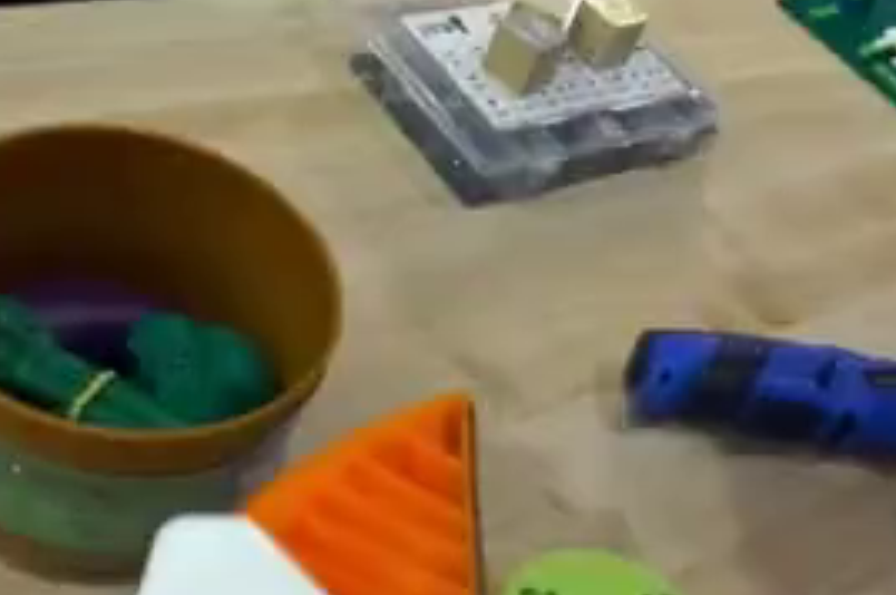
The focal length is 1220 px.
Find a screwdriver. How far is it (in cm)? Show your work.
Location: (840, 399)
Edges: (819, 445), (834, 349)
Apparent span = √((834 - 819)² + (445 - 349)²) = 97 px
Physical span ≈ 4.8 cm
Depth = focal length × physical span / apparent span = 1220 × 4.8 / 97 = 60.4 cm
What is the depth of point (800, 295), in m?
0.71
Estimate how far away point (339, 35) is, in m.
0.77
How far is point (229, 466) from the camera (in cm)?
39.4
